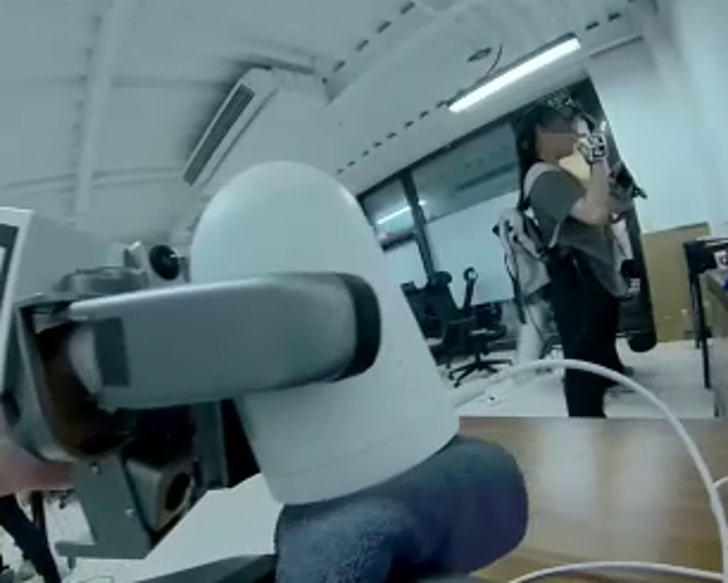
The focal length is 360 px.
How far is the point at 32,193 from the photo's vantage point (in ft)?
8.360

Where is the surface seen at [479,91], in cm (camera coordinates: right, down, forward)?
(95.3, -168.0, 291.9)

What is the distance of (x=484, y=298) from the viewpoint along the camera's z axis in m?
4.332

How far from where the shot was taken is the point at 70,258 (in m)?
0.117

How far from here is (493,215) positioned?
416.2cm

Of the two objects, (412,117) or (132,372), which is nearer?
(132,372)

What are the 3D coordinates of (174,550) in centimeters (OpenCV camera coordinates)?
(-106.4, 141.0, 149.7)

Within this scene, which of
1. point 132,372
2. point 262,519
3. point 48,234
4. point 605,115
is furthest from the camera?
point 605,115

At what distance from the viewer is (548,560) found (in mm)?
214

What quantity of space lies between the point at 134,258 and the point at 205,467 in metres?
0.104

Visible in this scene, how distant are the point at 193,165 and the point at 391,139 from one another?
2.368 meters

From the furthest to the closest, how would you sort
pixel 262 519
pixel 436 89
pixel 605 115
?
pixel 436 89 > pixel 605 115 > pixel 262 519

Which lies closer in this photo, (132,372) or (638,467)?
(132,372)

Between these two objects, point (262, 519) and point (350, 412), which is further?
point (262, 519)

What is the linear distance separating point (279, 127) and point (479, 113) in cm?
224.8

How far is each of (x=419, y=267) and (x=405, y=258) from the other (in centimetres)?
25.6

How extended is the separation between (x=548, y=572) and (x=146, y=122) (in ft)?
11.290

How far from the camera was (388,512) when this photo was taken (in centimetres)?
7.8

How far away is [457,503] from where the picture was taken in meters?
0.086

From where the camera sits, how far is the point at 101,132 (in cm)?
243.1

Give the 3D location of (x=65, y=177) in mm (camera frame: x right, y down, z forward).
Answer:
(-2561, -1161, 2635)

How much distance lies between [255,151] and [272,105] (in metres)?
0.678

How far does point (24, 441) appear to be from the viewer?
8.6 cm
